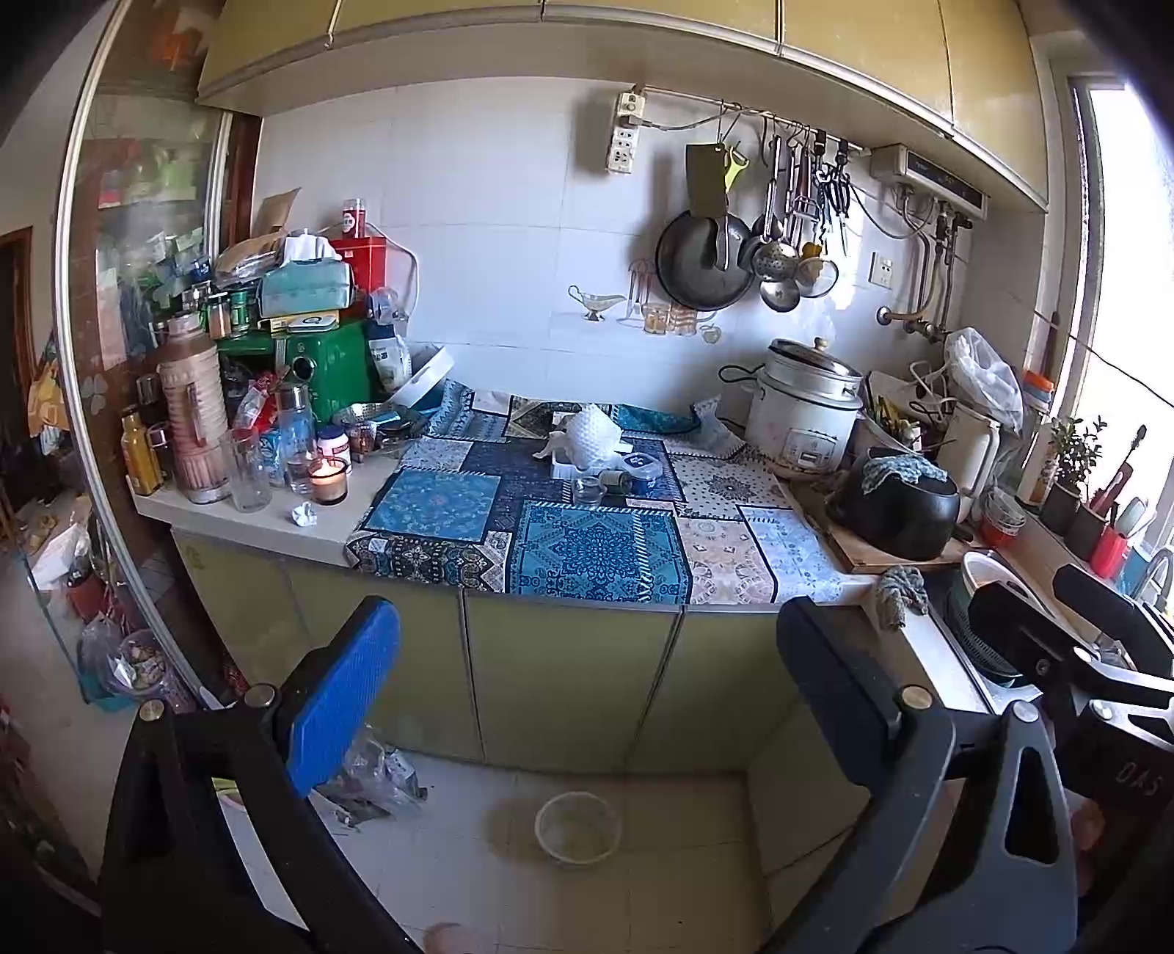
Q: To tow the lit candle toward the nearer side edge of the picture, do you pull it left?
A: yes
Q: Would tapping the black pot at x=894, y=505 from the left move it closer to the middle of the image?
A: no
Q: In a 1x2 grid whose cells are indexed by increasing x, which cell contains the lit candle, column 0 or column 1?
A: column 0
